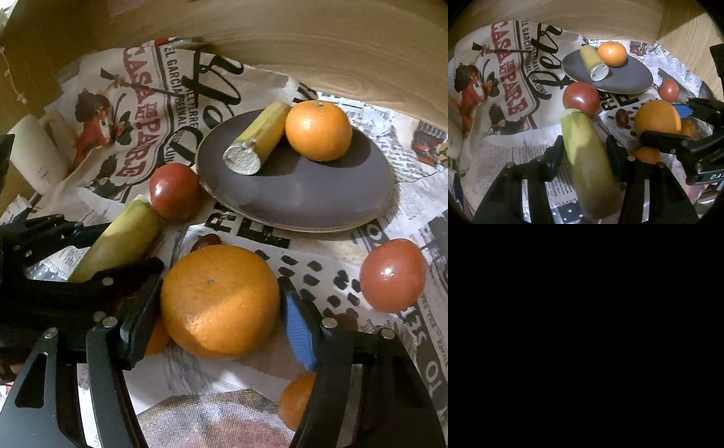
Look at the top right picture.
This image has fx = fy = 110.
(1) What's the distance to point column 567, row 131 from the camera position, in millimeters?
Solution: about 100 millimeters
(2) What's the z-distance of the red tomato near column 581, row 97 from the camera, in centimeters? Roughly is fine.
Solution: about 12 centimeters
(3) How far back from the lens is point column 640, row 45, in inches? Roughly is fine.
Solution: about 13 inches
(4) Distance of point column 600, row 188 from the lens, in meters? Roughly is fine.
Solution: about 0.06 meters
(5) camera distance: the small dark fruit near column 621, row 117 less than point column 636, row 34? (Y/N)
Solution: Y
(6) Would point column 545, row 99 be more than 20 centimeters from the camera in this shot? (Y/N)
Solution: N
